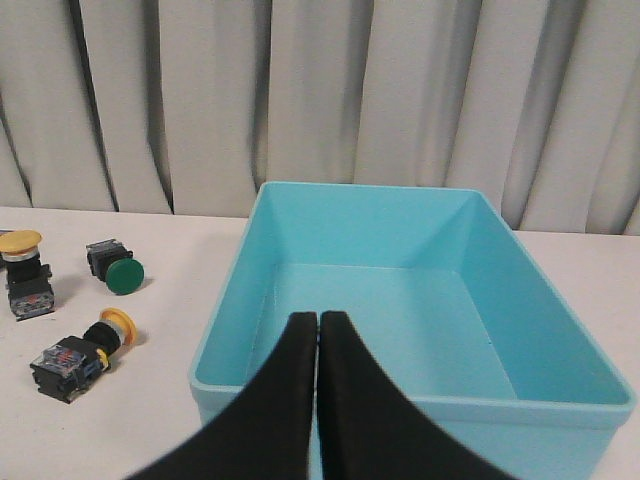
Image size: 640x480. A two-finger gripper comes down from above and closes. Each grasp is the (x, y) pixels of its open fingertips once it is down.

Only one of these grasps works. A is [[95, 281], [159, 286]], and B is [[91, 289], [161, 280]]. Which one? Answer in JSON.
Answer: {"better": "B", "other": "blocked"}

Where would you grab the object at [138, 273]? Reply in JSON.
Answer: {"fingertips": [[101, 294], [148, 274]]}

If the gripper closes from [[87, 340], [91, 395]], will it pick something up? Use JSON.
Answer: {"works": false, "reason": "slips"}

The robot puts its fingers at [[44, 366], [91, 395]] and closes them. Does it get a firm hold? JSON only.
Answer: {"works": true}

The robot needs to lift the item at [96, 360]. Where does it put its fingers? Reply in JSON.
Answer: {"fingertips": [[23, 373], [86, 408]]}

